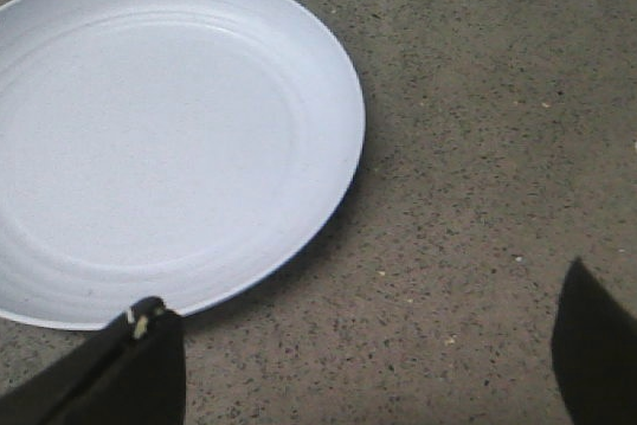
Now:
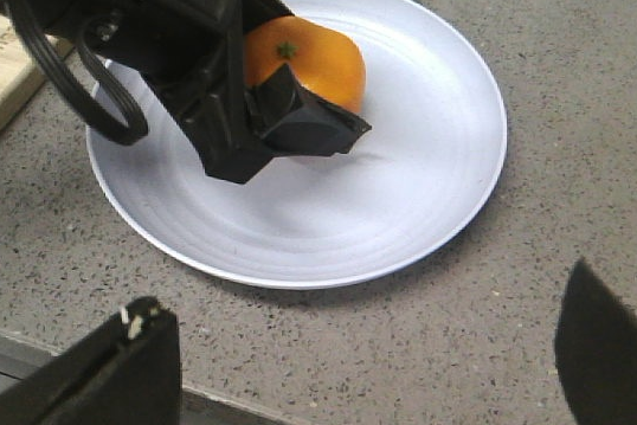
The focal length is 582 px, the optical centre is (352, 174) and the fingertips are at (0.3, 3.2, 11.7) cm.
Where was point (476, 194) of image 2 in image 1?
[342, 174]
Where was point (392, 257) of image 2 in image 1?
[267, 259]
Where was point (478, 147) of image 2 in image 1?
[339, 123]
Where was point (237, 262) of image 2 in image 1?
[92, 305]
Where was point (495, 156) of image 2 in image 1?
[356, 131]
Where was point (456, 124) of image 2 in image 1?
[314, 103]
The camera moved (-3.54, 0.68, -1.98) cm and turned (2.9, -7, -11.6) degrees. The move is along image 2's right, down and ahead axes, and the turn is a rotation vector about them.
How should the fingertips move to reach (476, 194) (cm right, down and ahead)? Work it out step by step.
In image 1: (342, 174)
Lens distortion: small
With the camera's turn undone = (342, 174) rotated by (-2.9, 7, 11.6) degrees = (410, 209)
Parallax in x = 410 - 476 = -66 px
Pixels from centre = 410 - 352 = 58 px
Depth = (focal length · move right - pixels from centre · move ahead) / parallax = (582 · (-3.54) - 58 · (-1.98)) / (-66) = (-2060.28 - (-114.84)) / (-66) = -1945.44 / (-66) = 29.5 cm
Right of the camera = (x - centre x) · depth / focal length = (476 - 352) · 29.5 / 582 = 6.3 cm
Down from the camera = (y - centre y) · depth / focal length = (194 - 174) · 29.5 / 582 = 1.0 cm
From the fingertips = (right, down, depth) - fingertips = (6.3, 1.0, 29.5) - (0.3, 3.2, 11.7) = (6.0, -2.2, 17.8) cm
Between the fingers? no
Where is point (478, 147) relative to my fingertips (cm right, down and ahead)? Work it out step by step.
In image 1: (339, 123)
Lens distortion: small
With the camera's turn undone = (339, 123) rotated by (-2.9, 7, 11.6) degrees = (417, 158)
Parallax in x = 417 - 478 = -61 px
Pixels from centre = 417 - 352 = 65 px
Depth = (focal length · move right - pixels from centre · move ahead) / parallax = (582 · (-3.54) - 65 · (-1.98)) / (-61) = (-2060.28 - (-128.7)) / (-61) = -1931.58 / (-61) = 31.7 cm
Right of the camera = (x - centre x) · depth / focal length = (478 - 352) · 31.7 / 582 = 6.9 cm
Down from the camera = (y - centre y) · depth / focal length = (147 - 174) · 31.7 / 582 = -1.5 cm
From the fingertips = (right, down, depth) - fingertips = (6.9, -1.5, 31.7) - (0.3, 3.2, 11.7) = (6.6, -4.7, 20.0) cm
Between the fingers? no
